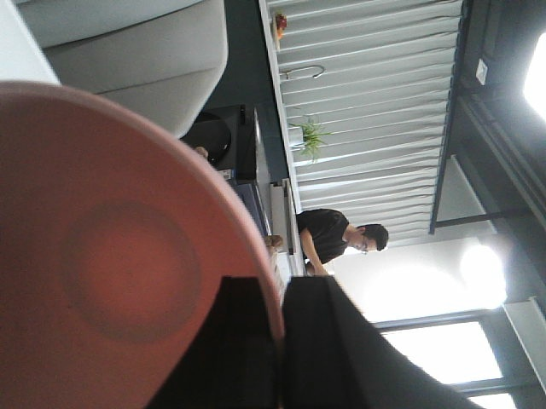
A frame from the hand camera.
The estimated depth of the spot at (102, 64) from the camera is 82.3cm.
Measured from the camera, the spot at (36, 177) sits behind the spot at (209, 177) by 3.4cm.
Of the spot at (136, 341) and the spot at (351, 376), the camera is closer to the spot at (351, 376).
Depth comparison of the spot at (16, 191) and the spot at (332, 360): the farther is the spot at (16, 191).
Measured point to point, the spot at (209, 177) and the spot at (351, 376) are 5.5cm apart.
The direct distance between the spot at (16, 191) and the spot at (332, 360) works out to 11.6cm.
